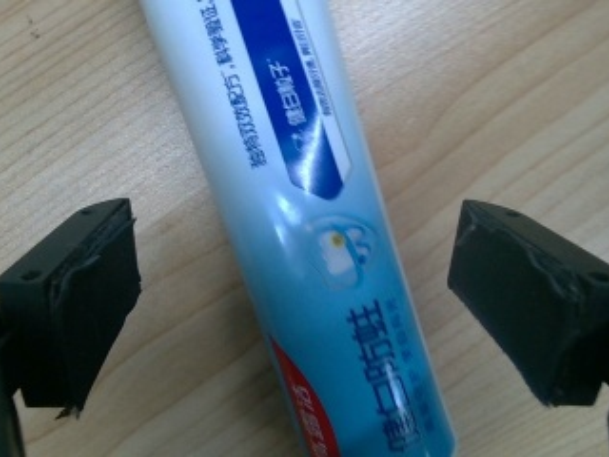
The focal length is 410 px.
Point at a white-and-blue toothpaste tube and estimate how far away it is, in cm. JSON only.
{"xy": [246, 50], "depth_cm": 9.1}
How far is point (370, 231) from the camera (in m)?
0.09
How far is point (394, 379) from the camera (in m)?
0.09
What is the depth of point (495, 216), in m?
0.09
